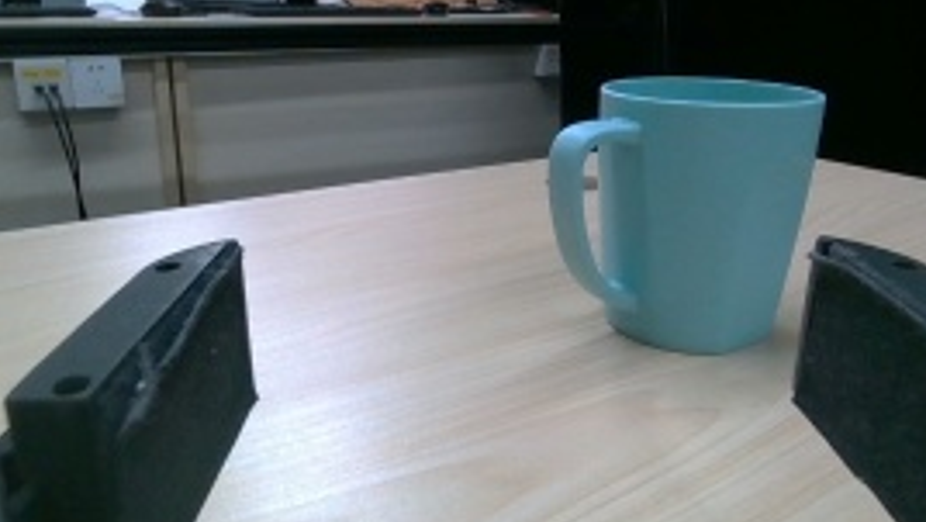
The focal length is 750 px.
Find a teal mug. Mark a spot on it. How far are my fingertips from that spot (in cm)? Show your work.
Where the fingertips would meet: pixel (520, 278), depth ≈ 11.2 cm
Teal mug: pixel (703, 209), depth ≈ 27.4 cm
Forward = object depth − fingertip depth = 27.4 − 11.2 = 16.2 cm
Right of the fingertips ≈ 8.2 cm
Down from the fingertips ≈ -1.6 cm
Total distance = √(forward² + right² + down²) = √(16.2² + 8.2² + (-1.6)²) = 18.2 cm
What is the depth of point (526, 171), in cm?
60.9
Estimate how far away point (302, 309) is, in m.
0.342
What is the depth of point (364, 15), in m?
1.343
